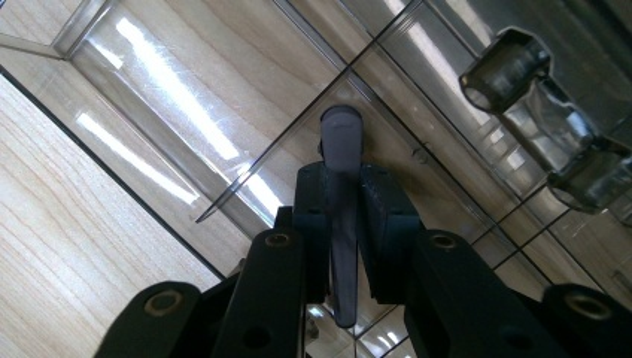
Input: In this image, is the point at (544, 161) over 4.5 centimetres away from the camera?
Output: yes
Input: Point to a thin grey stick, then give the depth in centimetres. Not visible? Then just say can't see it.
Output: (340, 224), 9.0 centimetres
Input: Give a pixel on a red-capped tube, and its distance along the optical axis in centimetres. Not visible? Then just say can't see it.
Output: can't see it
